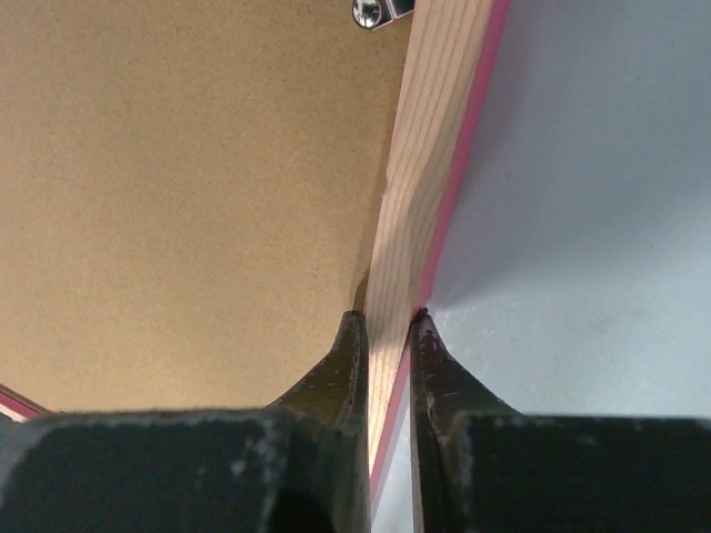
When you look at this picture and think about how far things are from the camera, which would you say is nearer, the board located at 142,189 or pixel 354,141?
Pixel 354,141.
what is distance of pixel 282,310 to the camera
17.2 centimetres.
is pixel 110,57 nearer to camera compared to pixel 69,172
Yes or no?
Yes.
How far is pixel 258,403 from where the picture was taken?
21.5 centimetres.
Please report the distance between the lens and pixel 193,398.
23.9 centimetres.
Please verify whether the lens is less than 26 centimetres from pixel 261,43. Yes or no?
Yes.
